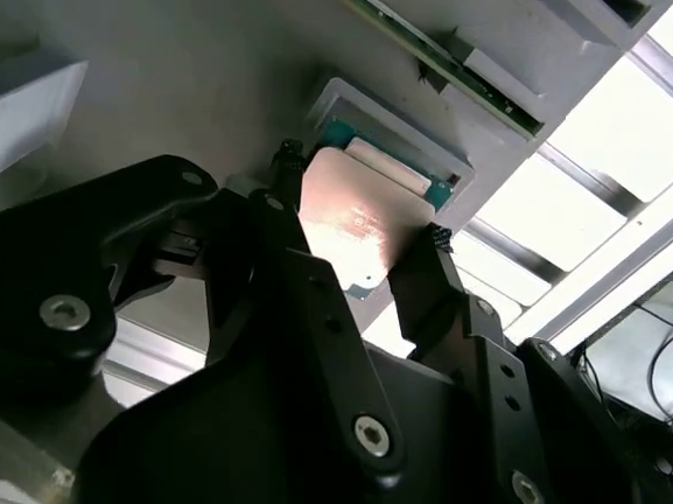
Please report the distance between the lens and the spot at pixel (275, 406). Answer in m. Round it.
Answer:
0.07 m
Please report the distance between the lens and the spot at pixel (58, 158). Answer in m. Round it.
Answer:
0.16 m
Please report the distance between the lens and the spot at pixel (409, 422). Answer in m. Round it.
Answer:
0.08 m
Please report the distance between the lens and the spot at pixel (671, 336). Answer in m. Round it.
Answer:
1.20 m
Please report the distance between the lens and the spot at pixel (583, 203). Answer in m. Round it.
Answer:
0.18 m
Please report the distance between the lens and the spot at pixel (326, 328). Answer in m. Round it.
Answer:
0.08 m
